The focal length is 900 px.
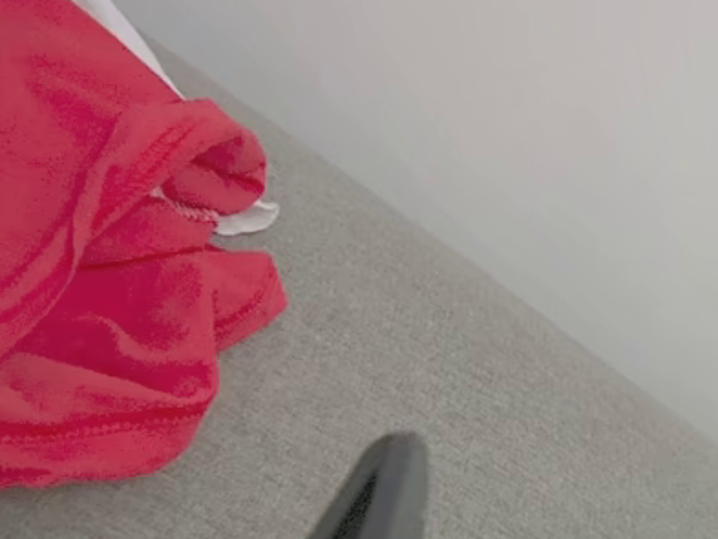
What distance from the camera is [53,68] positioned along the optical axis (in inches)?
11.16

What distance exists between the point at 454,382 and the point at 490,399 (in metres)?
0.017

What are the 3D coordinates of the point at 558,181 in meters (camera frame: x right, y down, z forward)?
(0.126, -0.057, 0.576)

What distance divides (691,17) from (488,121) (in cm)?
13.9

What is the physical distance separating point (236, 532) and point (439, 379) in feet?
0.381

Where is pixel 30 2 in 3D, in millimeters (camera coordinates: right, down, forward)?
(-94, -79, 305)

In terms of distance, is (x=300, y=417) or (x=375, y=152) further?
(x=375, y=152)

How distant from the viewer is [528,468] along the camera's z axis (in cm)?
33.3

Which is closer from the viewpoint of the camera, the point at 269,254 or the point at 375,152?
the point at 269,254

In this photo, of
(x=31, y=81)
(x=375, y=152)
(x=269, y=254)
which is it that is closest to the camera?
(x=31, y=81)

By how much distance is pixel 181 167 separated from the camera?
0.931ft

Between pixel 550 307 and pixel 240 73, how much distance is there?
248mm

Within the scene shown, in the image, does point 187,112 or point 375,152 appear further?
point 375,152

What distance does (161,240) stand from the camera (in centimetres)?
28.0

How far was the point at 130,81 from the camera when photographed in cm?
30.1

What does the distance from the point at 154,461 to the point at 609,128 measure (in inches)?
15.38

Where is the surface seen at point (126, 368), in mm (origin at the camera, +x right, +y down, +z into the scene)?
(-57, 26, 251)

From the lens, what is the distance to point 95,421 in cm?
23.5

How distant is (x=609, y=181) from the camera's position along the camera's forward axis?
0.567 m

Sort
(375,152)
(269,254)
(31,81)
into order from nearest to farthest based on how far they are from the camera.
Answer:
(31,81) → (269,254) → (375,152)

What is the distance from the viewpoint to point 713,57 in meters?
0.515

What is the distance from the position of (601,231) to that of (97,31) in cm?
36.0

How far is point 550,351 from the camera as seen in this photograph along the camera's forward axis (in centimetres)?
41.2
